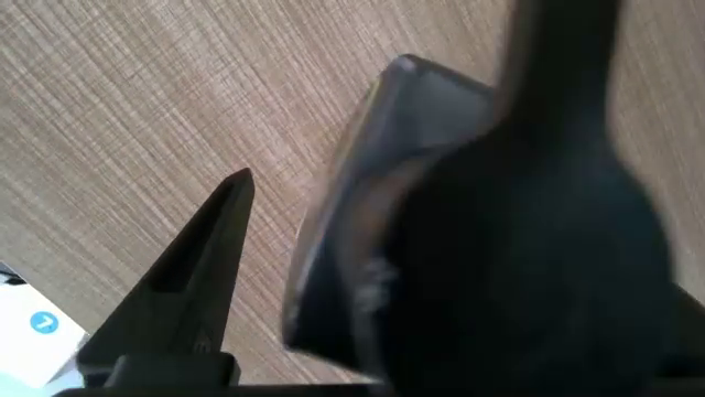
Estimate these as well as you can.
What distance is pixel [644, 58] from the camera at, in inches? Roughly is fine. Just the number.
6

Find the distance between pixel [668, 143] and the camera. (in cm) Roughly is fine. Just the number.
17

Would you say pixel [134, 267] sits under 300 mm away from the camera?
yes

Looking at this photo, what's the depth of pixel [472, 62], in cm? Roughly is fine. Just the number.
16

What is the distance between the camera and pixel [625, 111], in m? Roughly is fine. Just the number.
0.16

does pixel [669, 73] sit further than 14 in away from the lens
no

